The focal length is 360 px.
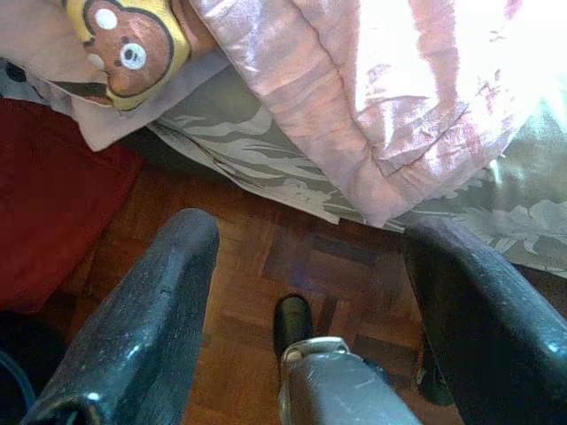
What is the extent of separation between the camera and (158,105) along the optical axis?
0.815 ft

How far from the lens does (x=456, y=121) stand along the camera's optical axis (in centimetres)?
24.2

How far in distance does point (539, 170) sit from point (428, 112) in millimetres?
105

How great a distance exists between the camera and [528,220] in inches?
12.14

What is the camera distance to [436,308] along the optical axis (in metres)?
0.08

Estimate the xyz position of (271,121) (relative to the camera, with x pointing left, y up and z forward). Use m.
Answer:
(0.010, 0.066, 0.256)

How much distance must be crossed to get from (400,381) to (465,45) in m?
0.62

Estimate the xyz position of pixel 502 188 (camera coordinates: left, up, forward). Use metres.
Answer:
(-0.172, 0.020, 0.280)

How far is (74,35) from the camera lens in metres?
0.19

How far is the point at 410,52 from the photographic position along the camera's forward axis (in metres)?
0.23

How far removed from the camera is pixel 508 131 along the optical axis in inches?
9.85

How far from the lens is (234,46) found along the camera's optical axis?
210 millimetres

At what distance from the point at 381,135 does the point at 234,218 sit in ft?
1.50

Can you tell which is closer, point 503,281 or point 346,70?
point 503,281

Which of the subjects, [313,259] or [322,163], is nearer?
[322,163]

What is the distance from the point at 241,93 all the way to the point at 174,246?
0.627ft

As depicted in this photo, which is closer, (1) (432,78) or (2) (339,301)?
(1) (432,78)
